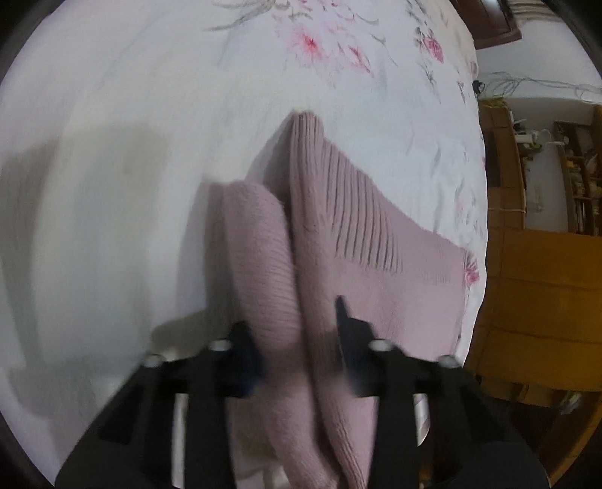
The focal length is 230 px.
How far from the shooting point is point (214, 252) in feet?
0.292

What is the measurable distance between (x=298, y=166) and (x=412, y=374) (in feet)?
0.327

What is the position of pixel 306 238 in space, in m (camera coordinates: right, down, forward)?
(0.002, -0.004, 0.106)

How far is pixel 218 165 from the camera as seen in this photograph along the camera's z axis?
8.6 cm

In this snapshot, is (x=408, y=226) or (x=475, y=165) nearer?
(x=408, y=226)

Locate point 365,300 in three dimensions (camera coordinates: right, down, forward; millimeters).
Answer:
(47, 39, 163)

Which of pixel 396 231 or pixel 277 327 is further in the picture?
pixel 396 231

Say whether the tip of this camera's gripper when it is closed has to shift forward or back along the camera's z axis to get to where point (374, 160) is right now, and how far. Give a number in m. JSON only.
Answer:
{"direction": "forward", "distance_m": 0.034}

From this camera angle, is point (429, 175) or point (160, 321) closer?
point (160, 321)

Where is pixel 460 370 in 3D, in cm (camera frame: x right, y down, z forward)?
(5.8, 4.5, 6.1)

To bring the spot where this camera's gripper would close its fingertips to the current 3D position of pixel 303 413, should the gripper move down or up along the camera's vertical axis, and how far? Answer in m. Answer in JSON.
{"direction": "down", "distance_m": 0.048}

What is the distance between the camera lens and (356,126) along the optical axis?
0.483 feet

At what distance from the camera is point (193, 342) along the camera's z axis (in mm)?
84

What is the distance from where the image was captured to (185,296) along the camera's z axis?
0.080 metres

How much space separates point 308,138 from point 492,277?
5.984ft

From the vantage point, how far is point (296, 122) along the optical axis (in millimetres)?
108

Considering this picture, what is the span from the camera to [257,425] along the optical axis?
101mm

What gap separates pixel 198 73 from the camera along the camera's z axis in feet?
0.232

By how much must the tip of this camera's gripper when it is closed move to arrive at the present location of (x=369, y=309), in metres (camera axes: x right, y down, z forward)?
(0.052, 0.013, 0.038)

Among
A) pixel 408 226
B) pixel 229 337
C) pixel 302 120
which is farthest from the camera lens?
pixel 408 226

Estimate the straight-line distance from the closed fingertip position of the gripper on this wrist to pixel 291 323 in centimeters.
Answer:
3.3

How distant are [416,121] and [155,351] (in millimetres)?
315

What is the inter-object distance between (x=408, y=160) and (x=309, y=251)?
6.77 inches

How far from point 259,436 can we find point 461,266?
41.6 centimetres

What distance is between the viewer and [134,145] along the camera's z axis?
6.1 cm

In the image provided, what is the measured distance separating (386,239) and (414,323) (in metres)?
0.112

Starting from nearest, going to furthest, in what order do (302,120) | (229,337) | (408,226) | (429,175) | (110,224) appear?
(110,224) → (229,337) → (302,120) → (408,226) → (429,175)
